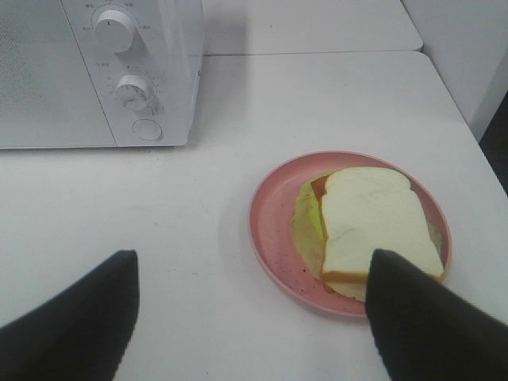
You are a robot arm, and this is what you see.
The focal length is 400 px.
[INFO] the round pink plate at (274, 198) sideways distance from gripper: right by 0.031 m
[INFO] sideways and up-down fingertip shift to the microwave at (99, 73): left by 0.164 m, then up by 0.020 m
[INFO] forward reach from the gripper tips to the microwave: 0.356 m
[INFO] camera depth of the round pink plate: 0.470 m
